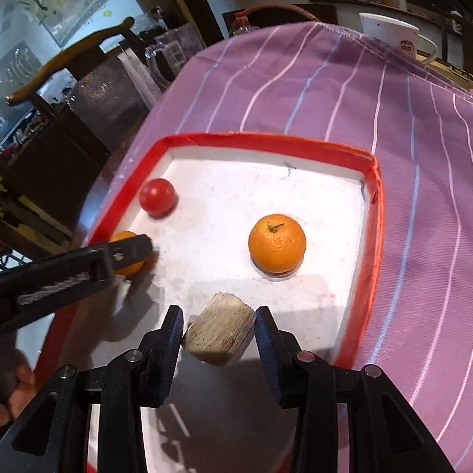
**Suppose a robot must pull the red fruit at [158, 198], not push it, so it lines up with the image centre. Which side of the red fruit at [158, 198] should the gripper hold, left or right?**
right

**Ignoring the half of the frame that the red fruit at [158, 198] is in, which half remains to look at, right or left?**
right

